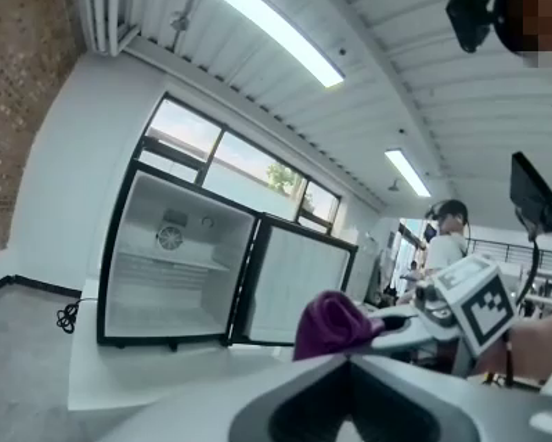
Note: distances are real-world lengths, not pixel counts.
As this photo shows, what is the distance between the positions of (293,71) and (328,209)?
9.320 feet

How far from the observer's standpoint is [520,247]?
205.4cm

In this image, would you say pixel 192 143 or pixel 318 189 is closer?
pixel 192 143

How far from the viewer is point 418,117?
173.1cm

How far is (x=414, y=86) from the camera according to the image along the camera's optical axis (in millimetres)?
1524

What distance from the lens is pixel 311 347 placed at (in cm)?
15.3

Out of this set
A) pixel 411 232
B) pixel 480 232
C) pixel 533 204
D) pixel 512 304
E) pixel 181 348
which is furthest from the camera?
pixel 411 232

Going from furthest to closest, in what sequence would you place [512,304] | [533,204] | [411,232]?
[411,232] → [533,204] → [512,304]

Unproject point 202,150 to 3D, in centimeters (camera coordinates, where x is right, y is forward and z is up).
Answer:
(-104.9, 304.1, 99.2)

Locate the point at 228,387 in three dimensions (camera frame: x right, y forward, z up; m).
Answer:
(-0.023, 0.068, -0.063)

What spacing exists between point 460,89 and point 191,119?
10.312 ft

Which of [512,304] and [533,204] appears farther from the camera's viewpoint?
[533,204]

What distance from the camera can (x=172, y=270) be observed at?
76.8 centimetres

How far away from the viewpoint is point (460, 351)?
4.39 inches

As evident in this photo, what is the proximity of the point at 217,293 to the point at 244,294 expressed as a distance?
0.141 metres

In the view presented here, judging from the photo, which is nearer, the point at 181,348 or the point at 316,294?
the point at 181,348

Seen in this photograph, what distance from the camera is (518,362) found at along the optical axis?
0.302 ft

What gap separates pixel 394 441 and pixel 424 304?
173 millimetres

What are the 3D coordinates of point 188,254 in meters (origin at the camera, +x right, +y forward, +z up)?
(-0.320, 0.771, -0.112)

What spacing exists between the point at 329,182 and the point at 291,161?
0.927 meters

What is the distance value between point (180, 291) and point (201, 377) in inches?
15.72

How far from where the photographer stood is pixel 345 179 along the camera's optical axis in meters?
3.924

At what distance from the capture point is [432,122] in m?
1.779
